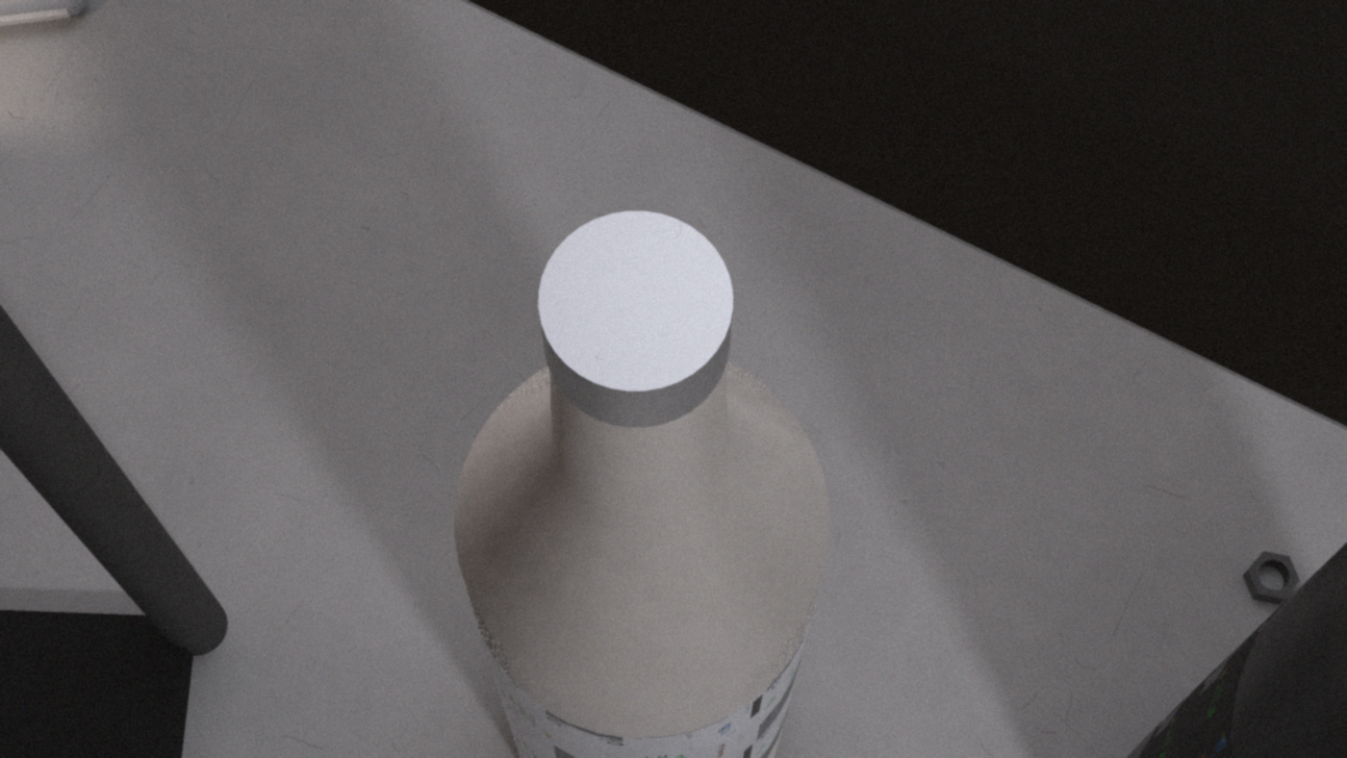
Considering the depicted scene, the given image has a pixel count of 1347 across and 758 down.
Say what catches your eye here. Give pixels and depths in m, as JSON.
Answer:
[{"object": "nut", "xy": [1282, 567], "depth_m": 0.636}]

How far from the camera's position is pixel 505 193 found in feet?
2.23

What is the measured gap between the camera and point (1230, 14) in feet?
3.12

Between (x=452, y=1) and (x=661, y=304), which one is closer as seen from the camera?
(x=661, y=304)

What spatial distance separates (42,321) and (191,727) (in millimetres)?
133

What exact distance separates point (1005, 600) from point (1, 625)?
0.28 meters

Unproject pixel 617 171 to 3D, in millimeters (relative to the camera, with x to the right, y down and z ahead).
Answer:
(-17, -63, 683)

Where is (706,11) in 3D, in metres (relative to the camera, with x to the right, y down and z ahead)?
(0.018, -0.195, 1.184)

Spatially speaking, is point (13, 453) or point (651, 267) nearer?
point (651, 267)

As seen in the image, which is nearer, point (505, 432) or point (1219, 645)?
point (505, 432)

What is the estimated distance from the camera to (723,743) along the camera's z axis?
0.50m

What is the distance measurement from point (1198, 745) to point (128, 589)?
0.27 metres

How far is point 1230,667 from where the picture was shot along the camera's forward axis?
1.615 feet

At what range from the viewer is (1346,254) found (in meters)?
1.07

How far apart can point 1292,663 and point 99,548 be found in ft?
0.90

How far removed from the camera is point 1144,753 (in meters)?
0.57

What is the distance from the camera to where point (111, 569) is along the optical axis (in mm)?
547

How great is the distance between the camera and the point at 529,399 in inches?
16.98
